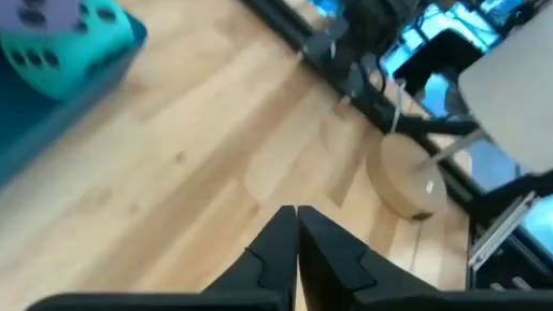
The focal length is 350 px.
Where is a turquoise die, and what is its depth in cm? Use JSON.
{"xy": [56, 61], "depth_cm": 28.4}
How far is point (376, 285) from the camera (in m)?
0.060
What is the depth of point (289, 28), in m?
0.594
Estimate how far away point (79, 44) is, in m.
0.281
